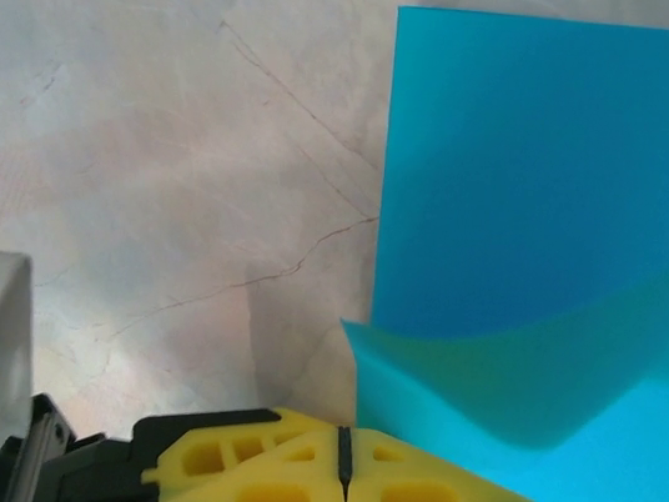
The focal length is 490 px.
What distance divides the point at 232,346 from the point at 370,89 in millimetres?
97

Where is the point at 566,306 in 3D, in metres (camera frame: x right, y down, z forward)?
(0.042, 0.010, 0.088)

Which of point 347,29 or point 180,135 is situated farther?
point 180,135

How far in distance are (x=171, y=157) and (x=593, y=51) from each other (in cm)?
10.6

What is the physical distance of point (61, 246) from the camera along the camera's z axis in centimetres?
19.8

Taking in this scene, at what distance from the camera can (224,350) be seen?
0.162 meters

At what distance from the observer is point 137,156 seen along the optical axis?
147 millimetres

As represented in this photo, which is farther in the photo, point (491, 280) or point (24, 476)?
point (24, 476)

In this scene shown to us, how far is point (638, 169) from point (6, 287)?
4.04 inches

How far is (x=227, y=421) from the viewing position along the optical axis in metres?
0.133

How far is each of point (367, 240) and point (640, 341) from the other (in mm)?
56

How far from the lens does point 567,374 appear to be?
9.3cm

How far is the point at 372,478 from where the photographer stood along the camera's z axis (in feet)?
0.229

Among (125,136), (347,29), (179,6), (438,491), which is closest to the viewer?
(438,491)

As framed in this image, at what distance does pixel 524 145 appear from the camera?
0.081 metres

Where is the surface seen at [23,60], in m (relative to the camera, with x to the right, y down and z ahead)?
(-0.100, -0.061, 0.160)

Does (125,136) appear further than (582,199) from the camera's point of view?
Yes

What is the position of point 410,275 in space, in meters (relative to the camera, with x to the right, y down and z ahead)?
(0.016, 0.005, 0.106)

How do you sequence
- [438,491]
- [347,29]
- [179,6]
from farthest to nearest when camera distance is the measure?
[179,6] → [347,29] → [438,491]

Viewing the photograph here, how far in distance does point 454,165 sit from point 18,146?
0.171 m

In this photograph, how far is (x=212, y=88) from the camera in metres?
0.119

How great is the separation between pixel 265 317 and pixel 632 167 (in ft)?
0.330

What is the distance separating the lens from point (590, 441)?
97 millimetres
